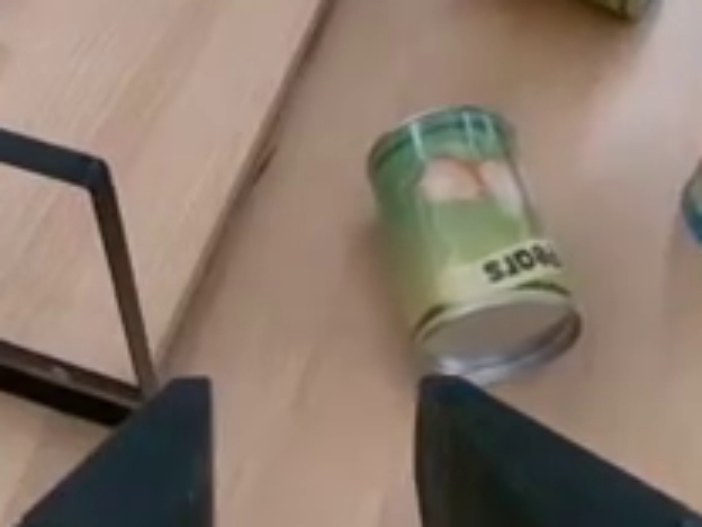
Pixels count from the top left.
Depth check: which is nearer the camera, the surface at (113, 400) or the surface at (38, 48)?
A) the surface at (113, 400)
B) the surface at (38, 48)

A)

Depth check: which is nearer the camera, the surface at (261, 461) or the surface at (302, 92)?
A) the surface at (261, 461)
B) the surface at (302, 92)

A)

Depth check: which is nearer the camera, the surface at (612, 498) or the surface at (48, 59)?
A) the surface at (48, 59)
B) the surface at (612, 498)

B)

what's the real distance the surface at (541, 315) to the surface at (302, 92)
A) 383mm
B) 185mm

B)

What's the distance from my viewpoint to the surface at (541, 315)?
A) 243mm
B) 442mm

B)

